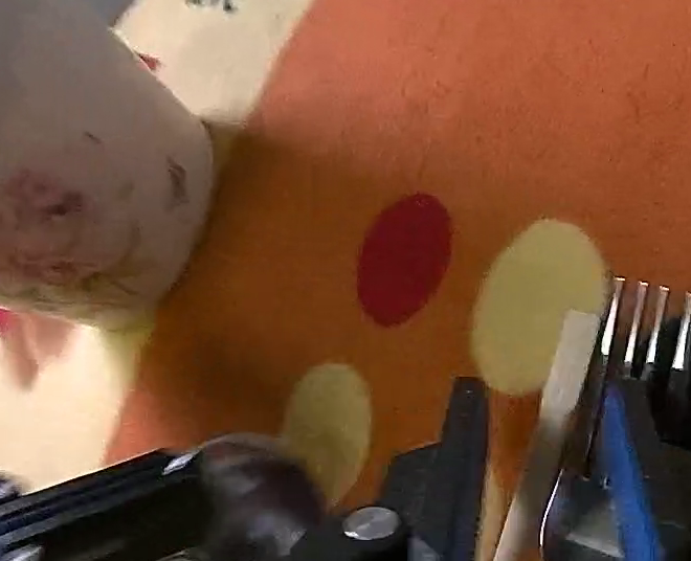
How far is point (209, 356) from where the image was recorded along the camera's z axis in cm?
20.4

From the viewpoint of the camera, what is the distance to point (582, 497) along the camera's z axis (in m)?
0.118

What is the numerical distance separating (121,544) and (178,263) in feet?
0.364

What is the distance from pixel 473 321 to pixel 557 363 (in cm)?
2.9

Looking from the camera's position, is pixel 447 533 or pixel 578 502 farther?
pixel 578 502

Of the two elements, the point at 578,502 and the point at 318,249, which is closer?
the point at 578,502

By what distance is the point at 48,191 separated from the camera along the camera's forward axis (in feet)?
0.562

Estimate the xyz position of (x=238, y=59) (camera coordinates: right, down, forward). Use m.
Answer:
(-0.047, -0.086, 0.248)

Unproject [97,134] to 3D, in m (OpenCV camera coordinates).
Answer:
(-0.076, -0.041, 0.180)

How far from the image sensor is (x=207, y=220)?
0.225 m

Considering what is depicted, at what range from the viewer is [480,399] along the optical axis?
111 millimetres

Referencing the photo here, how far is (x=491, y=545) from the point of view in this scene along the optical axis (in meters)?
0.131

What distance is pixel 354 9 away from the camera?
21.6cm

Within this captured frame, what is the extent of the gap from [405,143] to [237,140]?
0.247 feet

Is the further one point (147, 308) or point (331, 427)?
point (147, 308)

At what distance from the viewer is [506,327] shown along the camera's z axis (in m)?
0.146

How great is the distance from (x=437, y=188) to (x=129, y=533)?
116mm

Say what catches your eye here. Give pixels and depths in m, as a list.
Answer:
- fork [586,534]: 0.115 m
